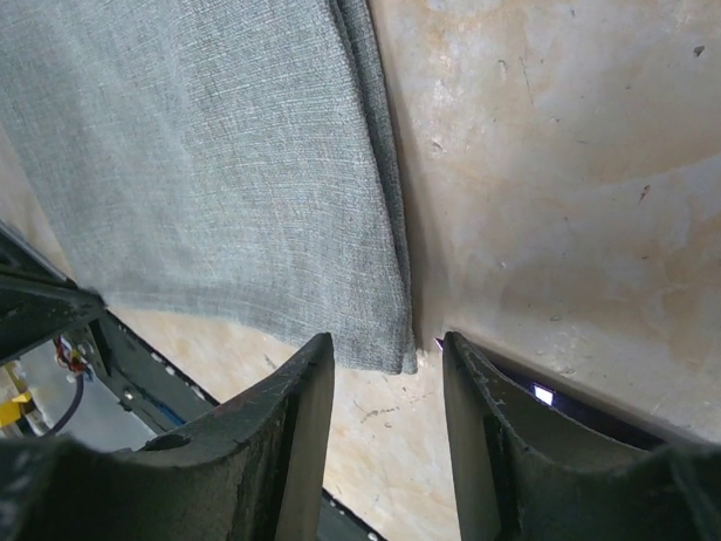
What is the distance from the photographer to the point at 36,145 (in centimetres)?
33.1

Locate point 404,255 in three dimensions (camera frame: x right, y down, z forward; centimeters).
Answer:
(1.4, -0.5, 15.8)

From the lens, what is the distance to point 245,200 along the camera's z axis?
0.203m

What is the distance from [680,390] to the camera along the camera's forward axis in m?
0.119

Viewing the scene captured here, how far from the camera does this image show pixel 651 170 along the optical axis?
0.335 feet

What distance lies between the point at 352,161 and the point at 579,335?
83 millimetres

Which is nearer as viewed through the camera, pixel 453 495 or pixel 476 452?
pixel 476 452

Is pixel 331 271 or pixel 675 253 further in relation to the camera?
pixel 331 271

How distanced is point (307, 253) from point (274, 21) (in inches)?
3.07

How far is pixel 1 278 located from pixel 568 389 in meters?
0.300

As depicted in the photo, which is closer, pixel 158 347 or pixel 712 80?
pixel 712 80

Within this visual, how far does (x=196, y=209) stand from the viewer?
232 millimetres

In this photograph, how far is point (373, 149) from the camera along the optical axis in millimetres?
149

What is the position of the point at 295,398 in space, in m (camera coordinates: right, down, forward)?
(-0.012, 0.024, 0.095)

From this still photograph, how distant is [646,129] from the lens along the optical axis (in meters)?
0.099

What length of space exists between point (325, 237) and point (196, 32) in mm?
84

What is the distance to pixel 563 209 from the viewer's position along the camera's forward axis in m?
0.119
